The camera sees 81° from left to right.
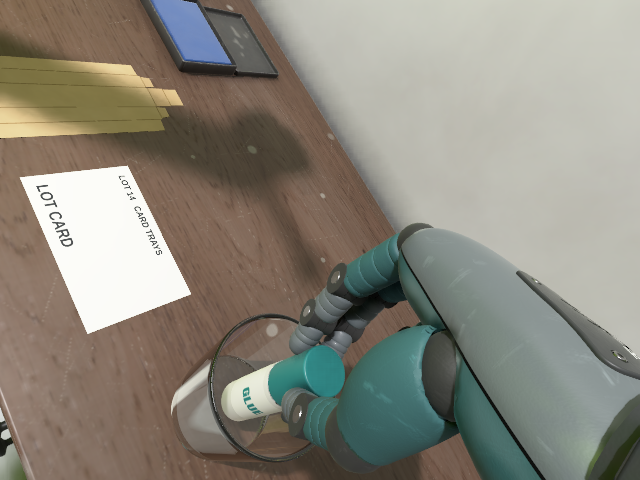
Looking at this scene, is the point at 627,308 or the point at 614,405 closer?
the point at 614,405

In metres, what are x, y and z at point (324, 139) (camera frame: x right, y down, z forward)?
(0.006, -0.137, 0.511)

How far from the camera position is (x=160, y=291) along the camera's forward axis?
29.2 centimetres

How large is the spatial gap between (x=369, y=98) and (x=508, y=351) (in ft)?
1.540

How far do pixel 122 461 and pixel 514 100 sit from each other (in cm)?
45.1

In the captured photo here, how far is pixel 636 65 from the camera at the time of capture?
31.7 centimetres

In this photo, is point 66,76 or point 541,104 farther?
point 541,104

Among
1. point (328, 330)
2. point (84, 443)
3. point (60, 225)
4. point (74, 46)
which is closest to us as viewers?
point (328, 330)

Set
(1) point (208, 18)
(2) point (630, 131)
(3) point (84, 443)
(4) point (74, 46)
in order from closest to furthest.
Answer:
(3) point (84, 443)
(2) point (630, 131)
(4) point (74, 46)
(1) point (208, 18)

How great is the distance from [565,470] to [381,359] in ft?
0.153

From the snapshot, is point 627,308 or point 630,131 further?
point 627,308

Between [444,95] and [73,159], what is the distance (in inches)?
14.87

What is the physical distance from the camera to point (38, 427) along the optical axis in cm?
21.7

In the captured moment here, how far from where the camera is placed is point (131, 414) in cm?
24.4

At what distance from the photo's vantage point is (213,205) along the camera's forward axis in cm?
35.8

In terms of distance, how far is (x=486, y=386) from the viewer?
0.077 m

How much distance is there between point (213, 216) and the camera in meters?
0.352

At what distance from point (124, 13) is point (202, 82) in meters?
0.106

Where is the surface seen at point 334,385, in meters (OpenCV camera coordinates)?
(0.007, 0.069, 0.179)

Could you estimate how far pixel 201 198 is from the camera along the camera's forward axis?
35.4 cm

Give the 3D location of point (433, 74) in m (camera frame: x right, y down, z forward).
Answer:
(0.131, -0.191, 0.433)

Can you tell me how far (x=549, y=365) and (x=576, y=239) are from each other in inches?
14.70

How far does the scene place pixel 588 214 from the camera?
366 millimetres
